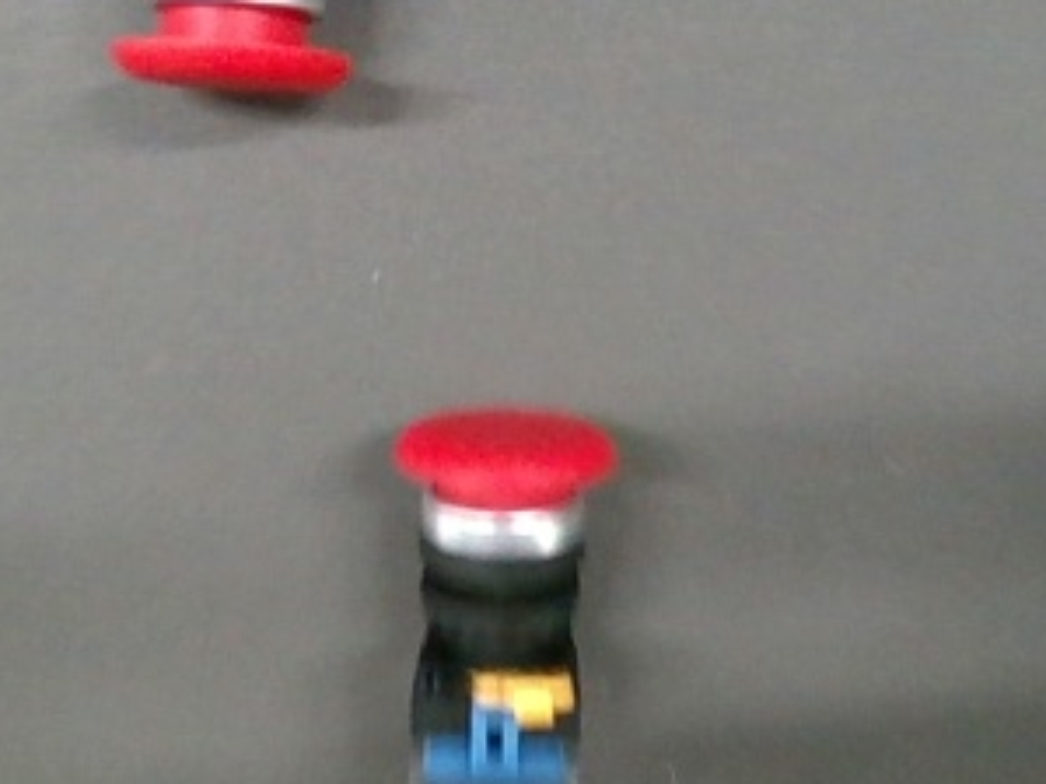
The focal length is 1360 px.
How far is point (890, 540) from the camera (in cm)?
25.8
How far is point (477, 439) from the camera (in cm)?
23.6
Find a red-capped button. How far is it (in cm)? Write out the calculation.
Location: (481, 460)
Edges: (397, 460), (617, 460)
Size in pixels = 617 − 397 = 220 px
True size ≈ 3.8 cm
Distance = focal length × true size ÷ size in pixels = 1360 × 3.8 ÷ 220 = 23.5 cm
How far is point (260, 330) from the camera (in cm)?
25.2
